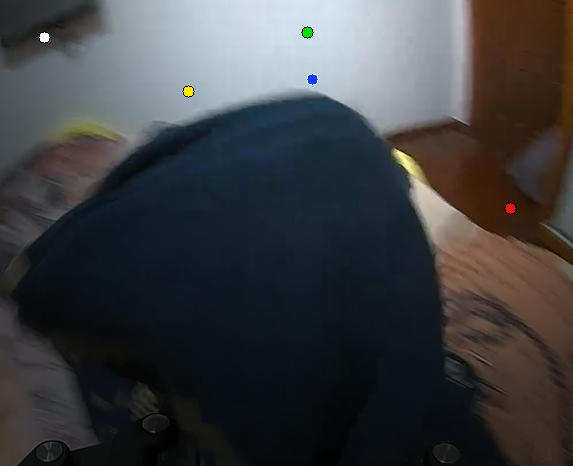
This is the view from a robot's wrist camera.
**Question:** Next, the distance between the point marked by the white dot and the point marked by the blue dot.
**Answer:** Roughly 1.18 metres.

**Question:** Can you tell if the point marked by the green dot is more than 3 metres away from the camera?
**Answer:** No

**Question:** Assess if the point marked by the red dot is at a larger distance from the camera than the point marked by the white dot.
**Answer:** Yes

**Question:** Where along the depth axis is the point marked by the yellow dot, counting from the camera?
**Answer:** The depth is 1.33 metres.

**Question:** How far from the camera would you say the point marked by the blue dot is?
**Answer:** 1.56 metres or so.

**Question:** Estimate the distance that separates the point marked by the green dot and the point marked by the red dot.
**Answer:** 1.19 metres or so.

